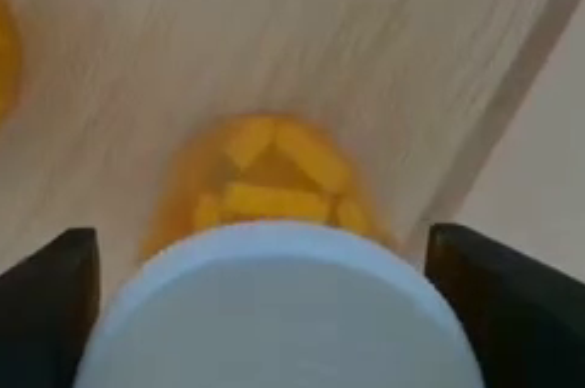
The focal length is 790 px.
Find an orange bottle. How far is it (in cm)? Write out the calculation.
Location: (273, 374)
Endpoints: (93, 333), (462, 333)
Span in pixels = 462 − 93 = 369 px
Physical span ≈ 3.9 cm
Distance = focal length × physical span / span in pixels = 790 × 3.9 / 369 = 8.3 cm
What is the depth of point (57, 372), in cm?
8.3
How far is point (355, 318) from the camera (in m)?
0.083
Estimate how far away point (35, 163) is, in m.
0.150
